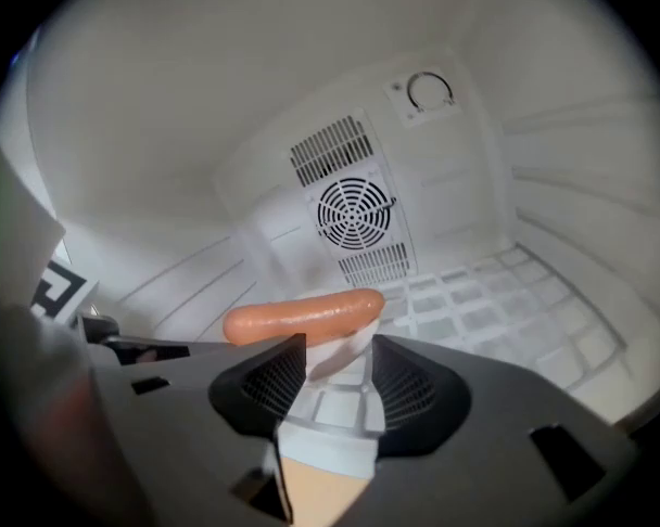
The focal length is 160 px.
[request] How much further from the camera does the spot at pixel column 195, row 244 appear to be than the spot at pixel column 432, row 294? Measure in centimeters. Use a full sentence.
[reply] The additional distance from the camera to the spot at pixel column 195, row 244, beyond the spot at pixel column 432, row 294, is 2.7 cm.
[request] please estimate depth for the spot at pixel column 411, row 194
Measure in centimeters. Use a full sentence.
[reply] The camera is separated from the spot at pixel column 411, row 194 by 14.9 cm.
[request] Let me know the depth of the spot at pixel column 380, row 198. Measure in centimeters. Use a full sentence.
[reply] Seen from the camera, the spot at pixel column 380, row 198 lies at a depth of 15.0 cm.
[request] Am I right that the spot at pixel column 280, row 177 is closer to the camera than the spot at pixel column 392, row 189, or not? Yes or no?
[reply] No
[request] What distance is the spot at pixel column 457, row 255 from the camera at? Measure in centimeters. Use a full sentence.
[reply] The estimated depth of the spot at pixel column 457, row 255 from the camera is 16.2 cm.
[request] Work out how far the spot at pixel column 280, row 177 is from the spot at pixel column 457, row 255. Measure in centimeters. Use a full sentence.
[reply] Between the spot at pixel column 280, row 177 and the spot at pixel column 457, row 255, the distance is 22.7 cm.
